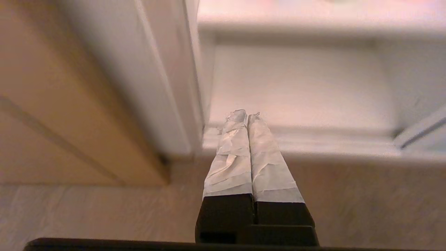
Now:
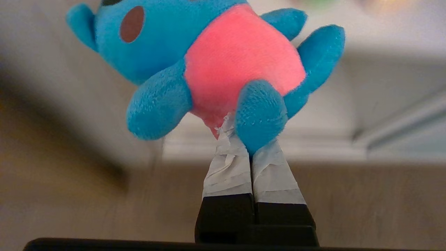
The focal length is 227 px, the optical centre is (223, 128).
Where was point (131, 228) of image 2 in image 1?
[171, 213]
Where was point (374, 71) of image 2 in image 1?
[415, 67]
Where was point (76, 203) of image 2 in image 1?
[126, 188]
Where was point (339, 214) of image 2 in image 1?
[381, 216]
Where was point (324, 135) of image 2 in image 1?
[361, 133]
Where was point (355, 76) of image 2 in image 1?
[394, 75]
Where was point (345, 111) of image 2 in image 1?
[384, 110]
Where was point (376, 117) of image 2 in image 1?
[420, 113]
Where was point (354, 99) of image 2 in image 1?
[394, 98]
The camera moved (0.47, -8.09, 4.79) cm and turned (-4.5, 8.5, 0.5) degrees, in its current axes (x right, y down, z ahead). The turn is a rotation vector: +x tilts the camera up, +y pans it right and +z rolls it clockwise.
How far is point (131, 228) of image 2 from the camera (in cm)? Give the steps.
Match in image 1: (171, 213)
Lens distortion: small
Corrected for the turn = (171, 213) rotated by (4.5, -8.5, -0.5) degrees = (137, 197)
Parallax in y = 197 - 228 = -31 px
Pixels from centre = 197 - 128 = 69 px
Depth = (focal length * move down - pixels from centre * move ahead) / parallax = (227 * (-8.09) - 69 * 4.79) / (-31) = (-1836.43 - 330.51) / (-31) = -2166.94 / (-31) = 69.9 cm
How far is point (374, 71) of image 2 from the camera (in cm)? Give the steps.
Match in image 1: (415, 67)
Lens distortion: small
Corrected for the turn = (415, 67) rotated by (4.5, -8.5, -0.5) degrees = (366, 53)
Parallax in y = 53 - 71 = -18 px
Pixels from centre = 53 - 128 = -75 px
Depth = (focal length * move down - pixels from centre * move ahead) / parallax = (227 * (-8.09) - (-75) * 4.79) / (-18) = (-1836.43 - (-359.25)) / (-18) = -1477.18 / (-18) = 82.1 cm
